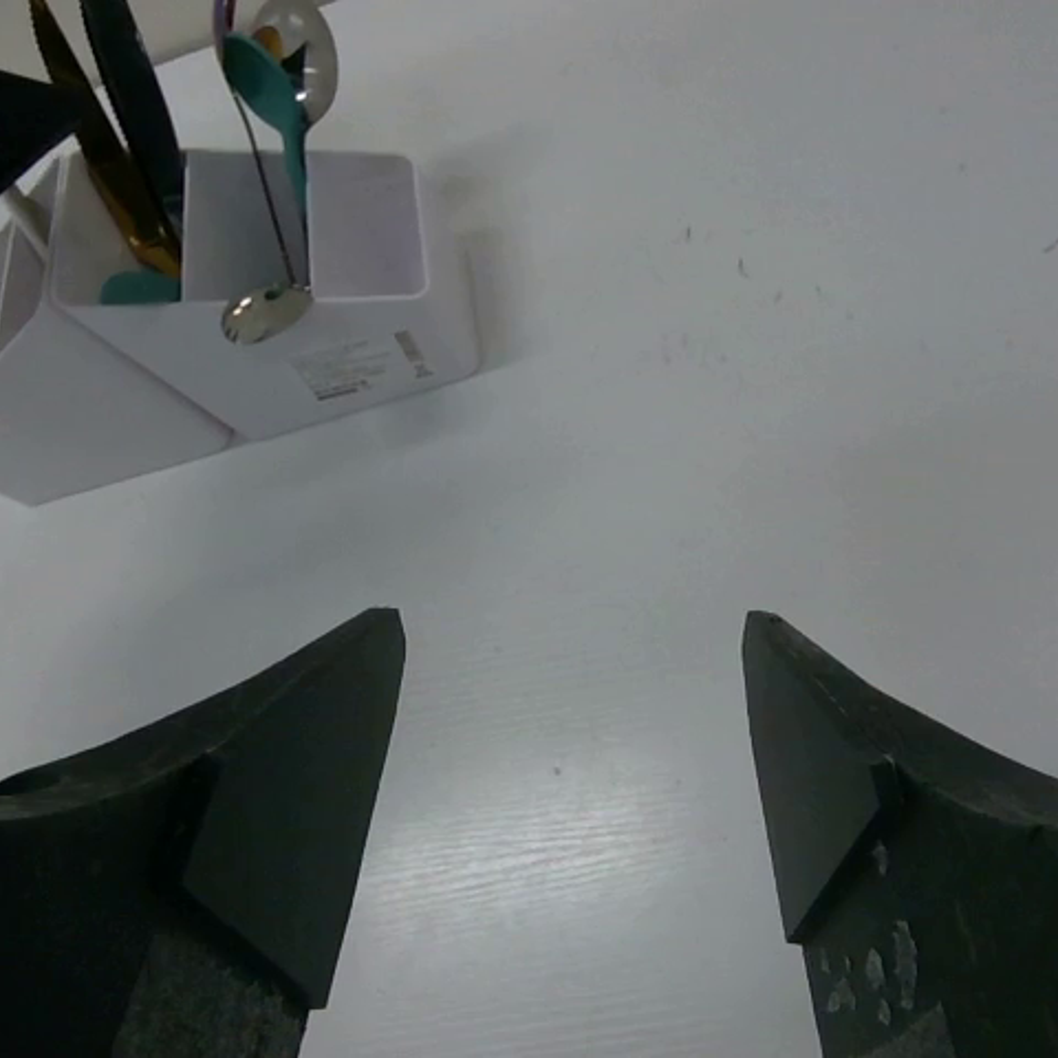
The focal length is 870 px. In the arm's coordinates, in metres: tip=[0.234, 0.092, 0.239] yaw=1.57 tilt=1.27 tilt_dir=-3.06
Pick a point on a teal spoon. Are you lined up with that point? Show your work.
Teal spoon: at (256, 76)
Spot straight below the gripper: (738, 776)
Gap right in the picture ≈ -0.184 m
Gap up in the picture ≈ 0.296 m
Picture right, in the arm's axes = (cos(yaw), sin(yaw)) = (cos(1.57), sin(1.57)) = (0.001, 1.000)
Picture up, in the arm's axes = (-sin(yaw), cos(yaw)) = (-1.000, 0.001)
Move = gap right × picture right + gap up × picture up = -0.184 × (0.001, 1.000) + 0.296 × (-1.000, 0.001) = (-0.296, -0.184) m
Goal = tip + move = (0.234, 0.092) + (-0.296, -0.184) = (-0.062, -0.092) m
Length of the move = √((-0.296)² + (-0.184)²) = 0.349 m
Lined up (within 0.02 m)? 0.349 ≥ 0.02, so no
